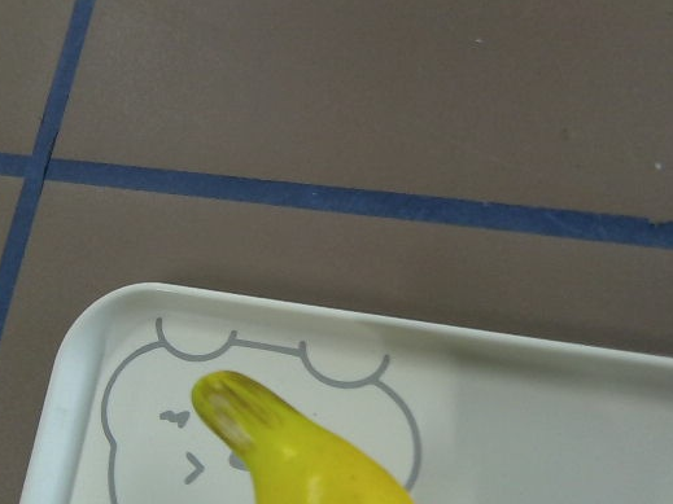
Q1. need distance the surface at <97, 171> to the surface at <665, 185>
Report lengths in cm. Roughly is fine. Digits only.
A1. 21

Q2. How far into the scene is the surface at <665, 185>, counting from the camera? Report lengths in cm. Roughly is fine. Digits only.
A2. 20

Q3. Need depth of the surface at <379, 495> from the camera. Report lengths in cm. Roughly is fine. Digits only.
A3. 13

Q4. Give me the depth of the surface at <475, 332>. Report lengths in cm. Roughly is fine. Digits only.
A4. 19

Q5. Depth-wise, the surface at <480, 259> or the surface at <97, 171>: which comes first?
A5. surface at <480, 259>

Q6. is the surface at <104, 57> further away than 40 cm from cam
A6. No.

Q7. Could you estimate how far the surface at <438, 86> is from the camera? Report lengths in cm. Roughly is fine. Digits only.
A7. 23

